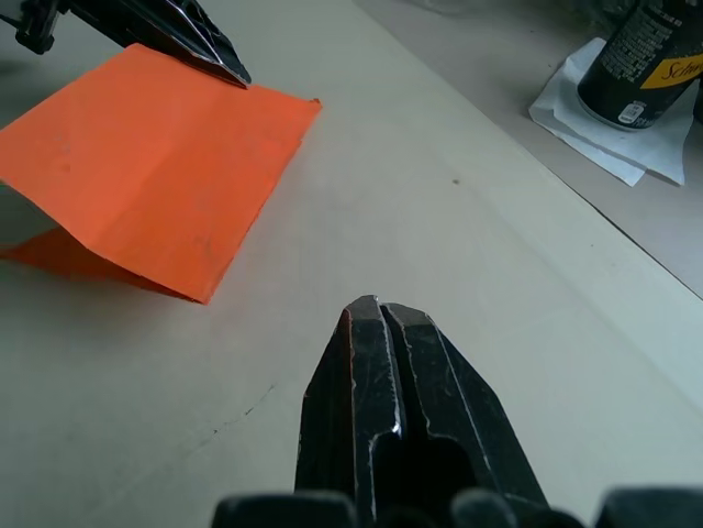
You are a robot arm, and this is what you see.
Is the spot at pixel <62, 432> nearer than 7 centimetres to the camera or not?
No.
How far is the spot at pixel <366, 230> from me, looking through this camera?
Approximately 19.0 centimetres.
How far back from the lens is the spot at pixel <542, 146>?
26.0 centimetres, roughly.
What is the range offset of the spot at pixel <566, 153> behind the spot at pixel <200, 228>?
The spot at pixel <566, 153> is 10.9 centimetres farther back.
